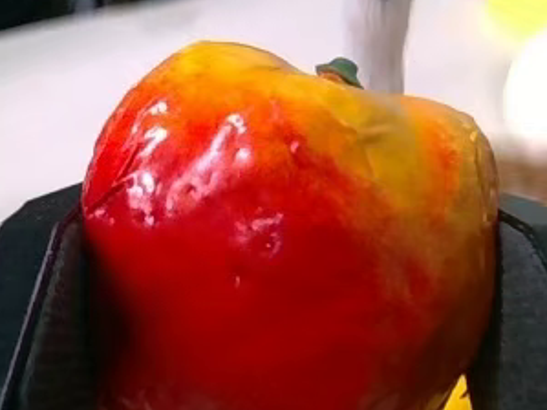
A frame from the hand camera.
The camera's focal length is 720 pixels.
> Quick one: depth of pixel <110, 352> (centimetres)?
8.0 centimetres from the camera.
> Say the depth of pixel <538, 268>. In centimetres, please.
Looks like 7.5 centimetres.
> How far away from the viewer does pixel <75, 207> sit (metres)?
Its depth is about 0.082 metres.
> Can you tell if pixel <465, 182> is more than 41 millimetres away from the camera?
yes
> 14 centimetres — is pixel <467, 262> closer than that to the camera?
yes
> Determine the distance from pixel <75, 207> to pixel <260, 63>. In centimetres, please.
My estimate is 2.7 centimetres.
